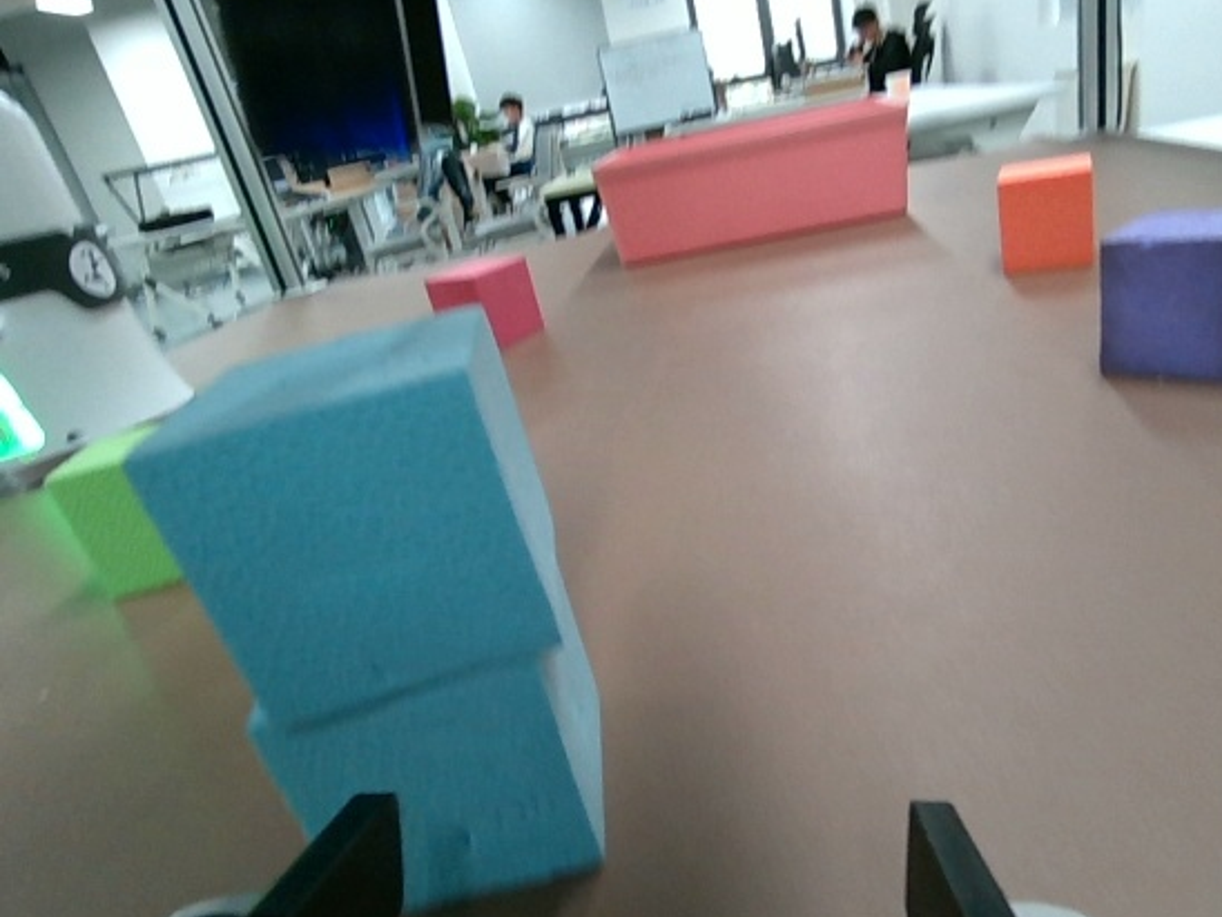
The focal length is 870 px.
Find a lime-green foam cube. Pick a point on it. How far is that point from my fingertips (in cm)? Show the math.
Where the fingertips would meet: pixel (662, 817), depth ≈ 16.4 cm
Lime-green foam cube: pixel (105, 512), depth ≈ 37.1 cm
Forward = object depth - fingertip depth = 37.1 - 16.4 = 20.7 cm
Right of the fingertips ≈ -25.5 cm
Down from the fingertips ≈ -5.6 cm
Straight-line distance = √(forward² + right² + down²) = √(20.7² + (-25.5)² + (-5.6)²) = 33.3 cm
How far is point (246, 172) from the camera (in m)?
1.196
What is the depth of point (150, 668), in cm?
32.3
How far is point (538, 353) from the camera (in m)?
0.642
